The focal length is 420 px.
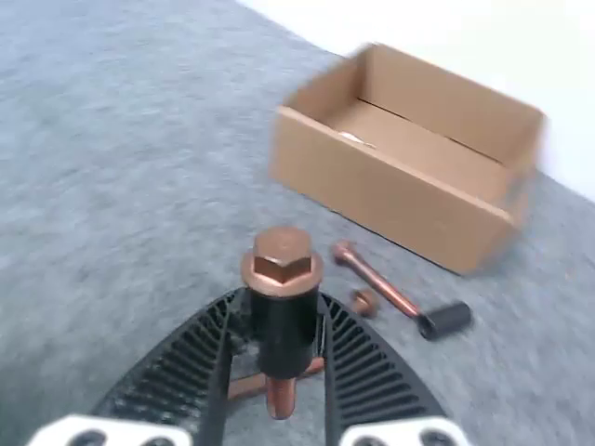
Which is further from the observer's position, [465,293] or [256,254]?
[465,293]

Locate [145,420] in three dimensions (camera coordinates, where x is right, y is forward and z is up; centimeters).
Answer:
(-3.0, 7.7, -3.6)

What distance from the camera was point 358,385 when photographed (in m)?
0.089

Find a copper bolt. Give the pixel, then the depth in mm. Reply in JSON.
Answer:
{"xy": [282, 262], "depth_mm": 98}

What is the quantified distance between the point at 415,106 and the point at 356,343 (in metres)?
0.393

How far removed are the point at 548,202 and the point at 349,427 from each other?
1.353ft

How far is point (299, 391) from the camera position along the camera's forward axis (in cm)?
24.3

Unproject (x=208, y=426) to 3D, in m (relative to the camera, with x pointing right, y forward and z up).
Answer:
(-0.019, 0.080, -0.039)

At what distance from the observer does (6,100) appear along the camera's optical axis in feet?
1.185

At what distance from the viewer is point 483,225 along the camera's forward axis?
0.282 meters

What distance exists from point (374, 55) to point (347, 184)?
0.191 metres

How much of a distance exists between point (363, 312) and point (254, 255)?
0.613 feet

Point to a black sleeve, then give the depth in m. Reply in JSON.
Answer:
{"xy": [282, 333], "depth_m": 0.110}

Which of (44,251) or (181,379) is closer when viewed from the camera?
(181,379)

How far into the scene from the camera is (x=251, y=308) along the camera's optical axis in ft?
0.362

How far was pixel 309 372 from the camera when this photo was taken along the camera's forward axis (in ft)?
0.815

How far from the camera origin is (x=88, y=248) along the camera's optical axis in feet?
0.919

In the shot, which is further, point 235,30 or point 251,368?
point 235,30

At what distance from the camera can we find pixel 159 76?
1.412 feet
